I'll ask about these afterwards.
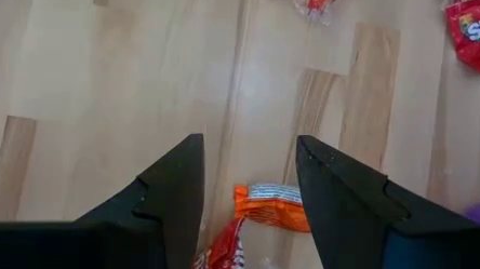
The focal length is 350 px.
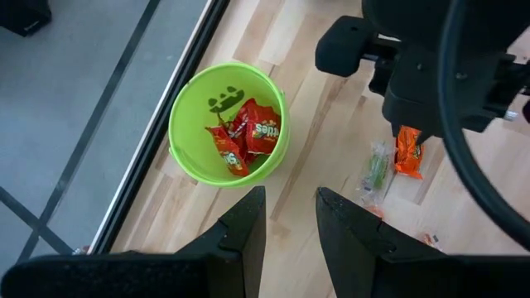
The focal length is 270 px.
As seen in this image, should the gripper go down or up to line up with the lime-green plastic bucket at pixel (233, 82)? up
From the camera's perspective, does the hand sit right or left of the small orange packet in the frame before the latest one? left
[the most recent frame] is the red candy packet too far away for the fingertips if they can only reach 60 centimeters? No.
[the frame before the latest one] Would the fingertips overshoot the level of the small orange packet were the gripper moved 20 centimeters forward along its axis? Yes.
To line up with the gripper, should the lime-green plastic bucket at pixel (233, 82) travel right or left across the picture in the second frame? right
